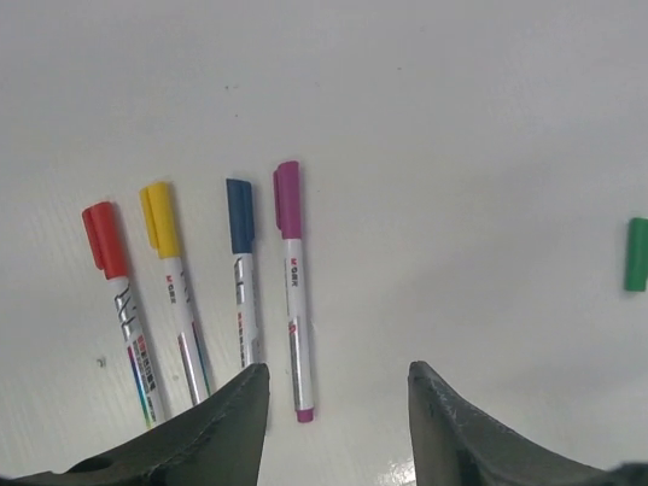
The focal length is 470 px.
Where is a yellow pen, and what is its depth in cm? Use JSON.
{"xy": [156, 195], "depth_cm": 24.6}
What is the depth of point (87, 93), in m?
0.254
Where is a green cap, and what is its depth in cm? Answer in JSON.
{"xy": [641, 228], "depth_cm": 26.5}
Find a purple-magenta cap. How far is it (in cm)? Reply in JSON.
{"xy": [287, 174], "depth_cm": 25.1}
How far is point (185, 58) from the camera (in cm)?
25.7
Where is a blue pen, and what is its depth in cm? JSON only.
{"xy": [239, 189], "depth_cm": 25.0}
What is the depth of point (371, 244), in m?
0.264
